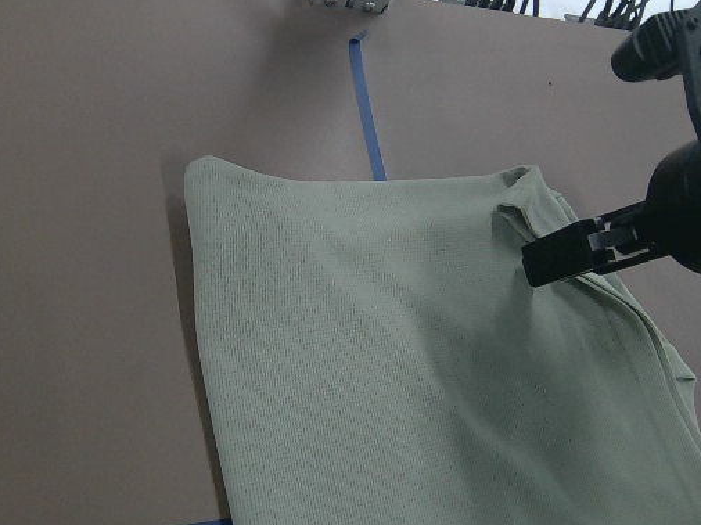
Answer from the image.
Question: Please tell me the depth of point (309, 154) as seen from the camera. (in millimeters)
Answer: 451

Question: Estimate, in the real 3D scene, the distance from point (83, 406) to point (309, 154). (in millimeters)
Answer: 223

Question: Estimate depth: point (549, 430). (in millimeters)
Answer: 420

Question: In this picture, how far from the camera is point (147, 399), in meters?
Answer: 0.340

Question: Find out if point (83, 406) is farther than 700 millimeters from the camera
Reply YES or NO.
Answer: NO.

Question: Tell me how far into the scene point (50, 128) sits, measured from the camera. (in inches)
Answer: 15.3

